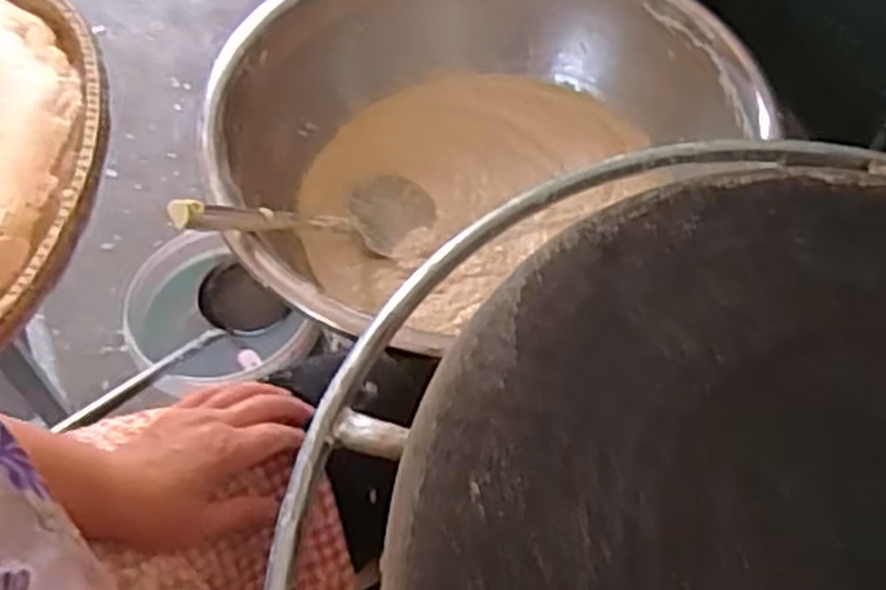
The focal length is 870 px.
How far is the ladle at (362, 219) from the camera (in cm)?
88.7
